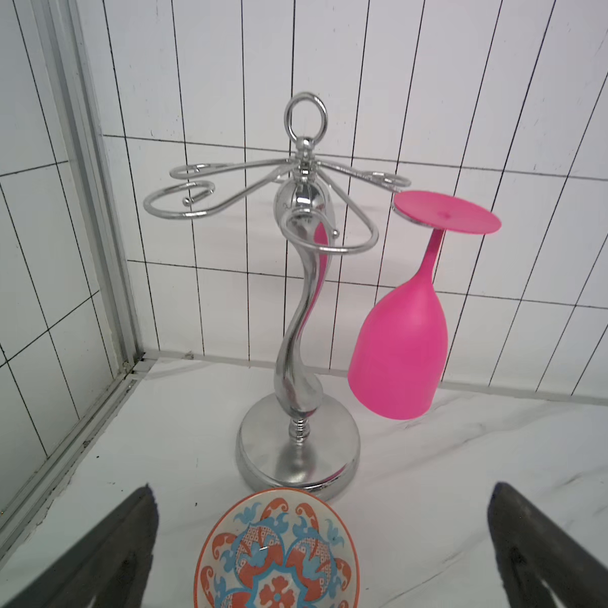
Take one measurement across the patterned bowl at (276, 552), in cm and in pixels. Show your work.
Real size ≈ 11.9 cm
Opposite edges: (202, 548), (354, 548)
Apparent size = 354 - 202 = 152 px
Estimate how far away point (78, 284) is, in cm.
45.2
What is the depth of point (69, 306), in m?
0.440
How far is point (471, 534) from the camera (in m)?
0.336
